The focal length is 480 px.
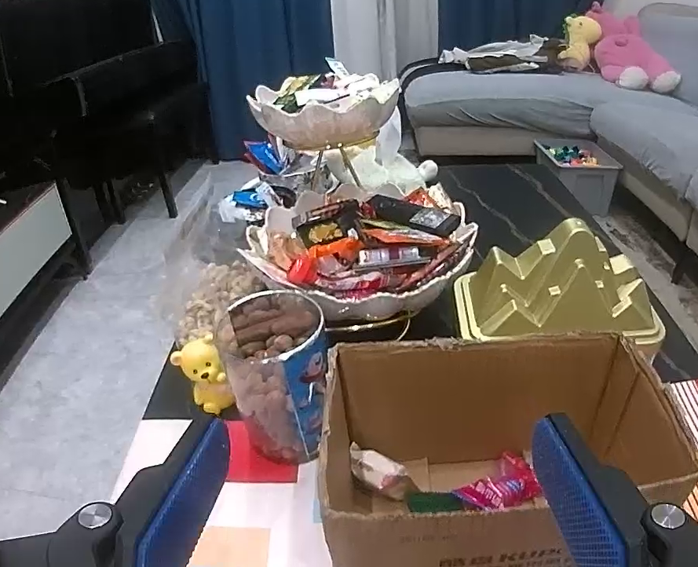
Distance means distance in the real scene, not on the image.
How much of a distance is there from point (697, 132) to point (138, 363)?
6.159ft

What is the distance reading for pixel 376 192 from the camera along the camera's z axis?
0.691 m

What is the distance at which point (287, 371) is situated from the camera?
381 millimetres

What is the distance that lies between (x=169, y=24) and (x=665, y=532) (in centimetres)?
291.1

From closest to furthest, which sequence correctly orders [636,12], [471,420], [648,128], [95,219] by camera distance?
1. [471,420]
2. [648,128]
3. [95,219]
4. [636,12]

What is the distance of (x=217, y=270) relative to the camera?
1.857ft

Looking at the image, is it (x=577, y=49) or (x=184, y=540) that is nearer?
(x=184, y=540)

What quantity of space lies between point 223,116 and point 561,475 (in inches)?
104.79

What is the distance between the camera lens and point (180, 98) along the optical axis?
202.1 cm

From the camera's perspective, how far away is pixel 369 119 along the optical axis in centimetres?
55.1

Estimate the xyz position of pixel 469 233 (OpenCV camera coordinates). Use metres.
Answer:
(0.141, -0.059, 0.555)

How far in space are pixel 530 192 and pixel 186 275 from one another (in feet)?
2.291

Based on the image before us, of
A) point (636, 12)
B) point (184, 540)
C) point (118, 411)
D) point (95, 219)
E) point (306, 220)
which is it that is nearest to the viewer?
point (184, 540)

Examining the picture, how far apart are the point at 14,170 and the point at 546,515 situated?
1.912 m

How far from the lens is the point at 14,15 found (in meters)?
1.225

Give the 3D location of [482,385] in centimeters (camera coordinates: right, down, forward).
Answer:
(10.5, 8.1, 36.6)

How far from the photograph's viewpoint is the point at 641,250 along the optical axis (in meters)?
1.431

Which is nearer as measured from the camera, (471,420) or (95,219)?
(471,420)

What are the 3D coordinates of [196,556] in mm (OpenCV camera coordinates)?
(-138, 239, 363)

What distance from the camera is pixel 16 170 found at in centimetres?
145.6

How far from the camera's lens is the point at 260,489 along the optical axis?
422 mm

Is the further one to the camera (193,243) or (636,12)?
(636,12)

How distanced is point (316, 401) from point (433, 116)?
1.631 m
